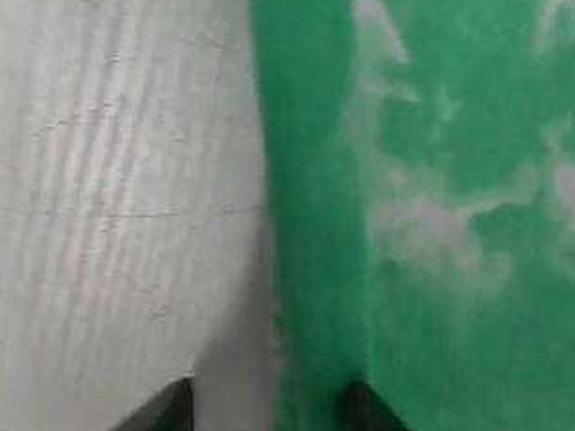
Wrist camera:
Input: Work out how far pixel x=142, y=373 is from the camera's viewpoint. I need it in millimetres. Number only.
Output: 152
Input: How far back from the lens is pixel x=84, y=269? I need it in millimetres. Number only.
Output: 149
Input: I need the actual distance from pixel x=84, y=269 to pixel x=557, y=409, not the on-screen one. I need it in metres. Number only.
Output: 0.099
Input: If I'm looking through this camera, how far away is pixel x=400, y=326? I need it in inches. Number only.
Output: 5.6
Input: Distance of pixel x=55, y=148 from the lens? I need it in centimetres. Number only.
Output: 14.5
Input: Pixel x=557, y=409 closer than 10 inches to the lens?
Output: Yes
